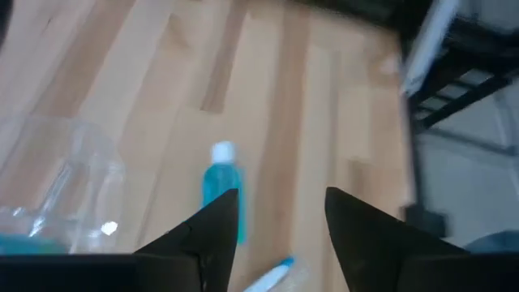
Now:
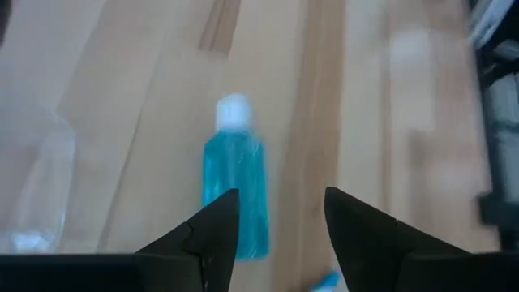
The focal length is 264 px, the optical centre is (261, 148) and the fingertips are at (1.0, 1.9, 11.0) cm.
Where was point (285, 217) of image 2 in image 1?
[258, 219]
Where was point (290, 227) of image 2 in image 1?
[261, 226]
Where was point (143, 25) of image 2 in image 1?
[165, 96]
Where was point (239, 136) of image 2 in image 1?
[227, 167]
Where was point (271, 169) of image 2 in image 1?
[248, 187]
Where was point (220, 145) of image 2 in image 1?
[212, 173]
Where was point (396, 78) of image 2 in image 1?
[342, 122]
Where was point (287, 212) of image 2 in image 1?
[260, 215]
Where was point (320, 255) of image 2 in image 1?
[281, 244]
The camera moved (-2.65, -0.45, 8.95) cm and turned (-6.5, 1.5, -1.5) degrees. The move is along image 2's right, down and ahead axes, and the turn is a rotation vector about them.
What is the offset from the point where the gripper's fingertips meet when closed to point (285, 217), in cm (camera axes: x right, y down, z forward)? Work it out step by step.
Match in image 1: (258, 219)
Lens distortion: small
With the camera's turn undone = (258, 219) rotated by (6.5, -1.5, 1.5) degrees = (250, 188)
Parallax in x = 250 - 285 = -35 px
Pixels from centre = 250 - 261 = -11 px
Depth = (focal length * move right - pixels from centre * move ahead) / parallax = (264 * (-2.65) - (-11) * 8.95) / (-35) = (-699.6 - (-98.45)) / (-35) = -601.15 / (-35) = 17.2 cm
Right of the camera = (x - centre x) * depth / focal length = (285 - 261) * 17.2 / 264 = 1.6 cm
Down from the camera = (y - centre y) * depth / focal length = (217 - 148) * 17.2 / 264 = 4.5 cm
Offset = (right, down, depth) - fingertips = (1.6, 4.5, 17.2) - (1.0, 1.9, 11.0) = (0.6, 2.6, 6.2) cm
Would the fingertips close on that exact spot? no
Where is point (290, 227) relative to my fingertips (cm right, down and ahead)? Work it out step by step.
Match in image 1: (261, 226)
Lens distortion: small
With the camera's turn undone = (261, 226) rotated by (6.5, -1.5, 1.5) degrees = (253, 194)
Parallax in x = 253 - 290 = -37 px
Pixels from centre = 253 - 261 = -8 px
Depth = (focal length * move right - pixels from centre * move ahead) / parallax = (264 * (-2.65) - (-8) * 8.95) / (-37) = (-699.6 - (-71.6)) / (-37) = -628 / (-37) = 17.0 cm
Right of the camera = (x - centre x) * depth / focal length = (290 - 261) * 17.0 / 264 = 1.9 cm
Down from the camera = (y - centre y) * depth / focal length = (227 - 148) * 17.0 / 264 = 5.1 cm
Offset = (right, down, depth) - fingertips = (1.9, 5.1, 17.0) - (1.0, 1.9, 11.0) = (0.9, 3.2, 6.0) cm
Would the fingertips close on that exact spot? no
